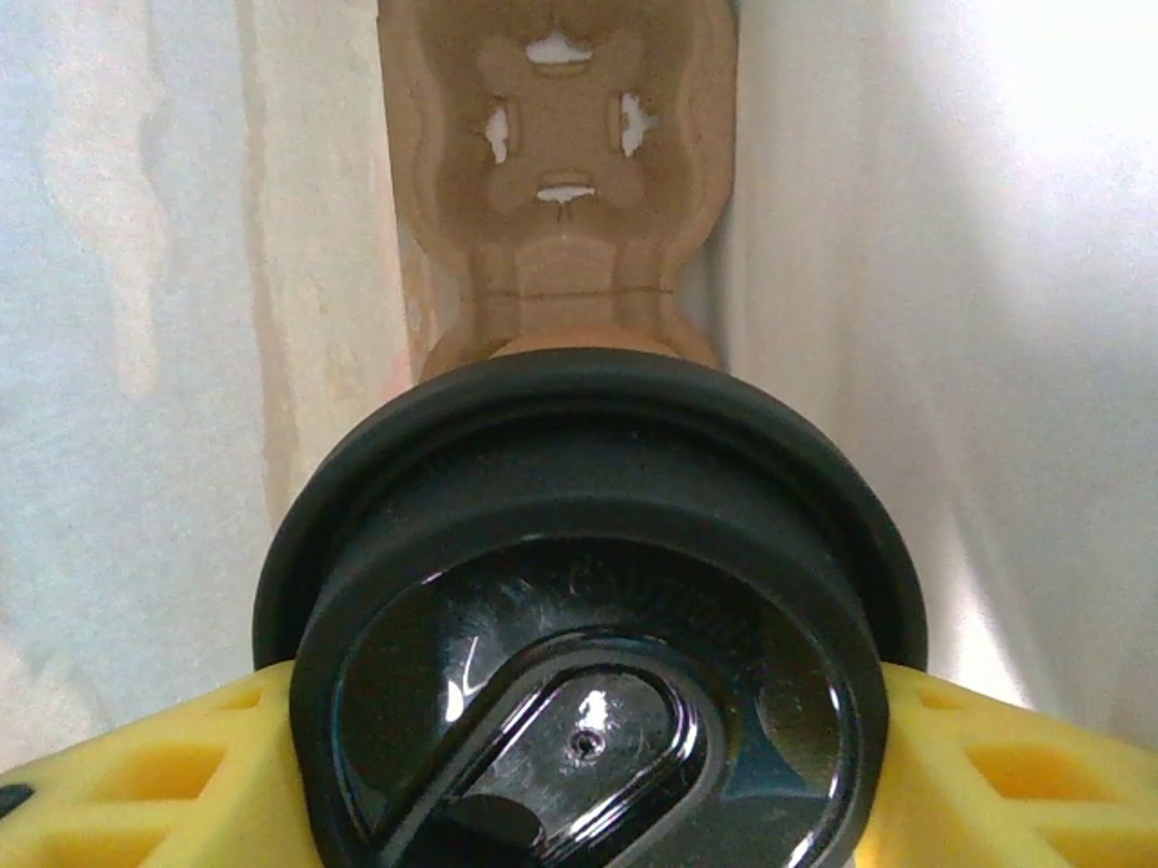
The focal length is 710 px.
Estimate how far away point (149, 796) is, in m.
0.07
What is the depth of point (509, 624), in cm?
7.8
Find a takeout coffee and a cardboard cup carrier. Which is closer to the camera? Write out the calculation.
Takeout coffee: at (588, 633), depth ≈ 7.7 cm
Cardboard cup carrier: at (552, 163), depth ≈ 25.4 cm
Compare the depths: 7.7 < 25.4
Answer: takeout coffee
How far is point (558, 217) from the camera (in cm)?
24.5
